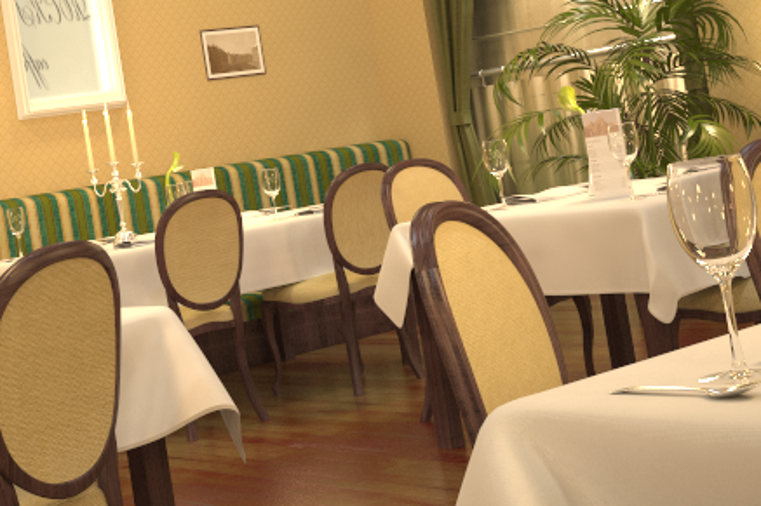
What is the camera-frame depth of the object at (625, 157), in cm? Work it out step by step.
Edges: (627, 121), (630, 199)
Real span across the view ≈ 23.4 cm
Span in the image = √((630 - 627)² + (199 - 121)²) = 78 px
Focal length ≈ 1540 px
Distance = focal length × real span / span in the image = 1540 × 23.4 / 78 = 462.0 cm
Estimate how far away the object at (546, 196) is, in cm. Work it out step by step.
Edges: (506, 199), (587, 189)
Real span across the view ≈ 28.0 cm
Span in the image = √((587 - 506)² + (199 - 189)²) = 82 px
Distance = focal length × real span / span in the image = 1540 × 28.0 / 82 = 525.9 cm
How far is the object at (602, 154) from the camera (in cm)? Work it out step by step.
Edges: (602, 109), (611, 198)
Real span across the view ≈ 28.4 cm
Span in the image = √((611 - 602)² + (198 - 109)²) = 89 px
Distance = focal length × real span / span in the image = 1540 × 28.4 / 89 = 491.4 cm
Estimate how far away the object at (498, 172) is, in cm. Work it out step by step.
Edges: (494, 138), (500, 204)
Real span across the view ≈ 22.2 cm
Span in the image = √((500 - 494)² + (204 - 138)²) = 66 px
Distance = focal length × real span / span in the image = 1540 × 22.2 / 66 = 518.0 cm
